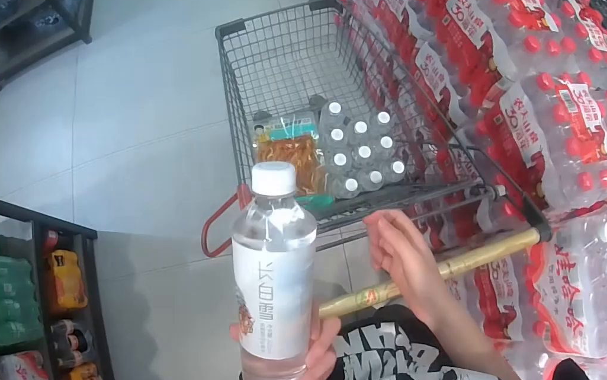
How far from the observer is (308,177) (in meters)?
0.975

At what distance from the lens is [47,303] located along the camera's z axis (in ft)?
3.303

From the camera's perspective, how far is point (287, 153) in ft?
3.208

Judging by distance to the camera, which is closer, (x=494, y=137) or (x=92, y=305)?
(x=494, y=137)

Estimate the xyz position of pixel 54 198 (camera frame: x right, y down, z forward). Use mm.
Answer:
(-1230, -18, 1527)

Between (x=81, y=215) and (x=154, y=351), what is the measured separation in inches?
29.18

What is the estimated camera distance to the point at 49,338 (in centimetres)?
91.6

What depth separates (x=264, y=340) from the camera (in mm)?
266

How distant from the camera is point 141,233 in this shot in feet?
4.734

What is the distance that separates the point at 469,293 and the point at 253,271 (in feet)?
2.716

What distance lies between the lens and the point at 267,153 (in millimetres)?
979

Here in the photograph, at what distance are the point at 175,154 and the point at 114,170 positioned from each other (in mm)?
321

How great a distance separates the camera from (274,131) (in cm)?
99.9

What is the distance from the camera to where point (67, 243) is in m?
1.286

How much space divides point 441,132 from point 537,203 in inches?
13.06

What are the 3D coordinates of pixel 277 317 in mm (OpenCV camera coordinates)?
(-19, 93, 258)

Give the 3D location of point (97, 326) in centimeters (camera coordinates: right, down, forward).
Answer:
(-85.6, 53.6, 126.5)

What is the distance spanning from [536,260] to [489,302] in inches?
8.33

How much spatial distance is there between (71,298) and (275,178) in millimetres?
1280
